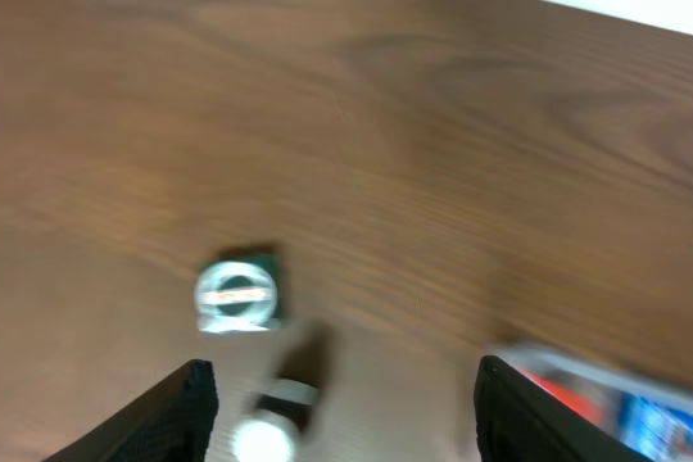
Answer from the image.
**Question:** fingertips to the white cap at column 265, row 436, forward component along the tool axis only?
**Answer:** About 10 centimetres

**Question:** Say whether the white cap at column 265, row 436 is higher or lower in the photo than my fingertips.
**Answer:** Lower

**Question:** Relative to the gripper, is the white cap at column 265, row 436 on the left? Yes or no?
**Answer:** Yes

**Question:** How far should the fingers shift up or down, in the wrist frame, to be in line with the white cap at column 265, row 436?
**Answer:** Down by 15 centimetres

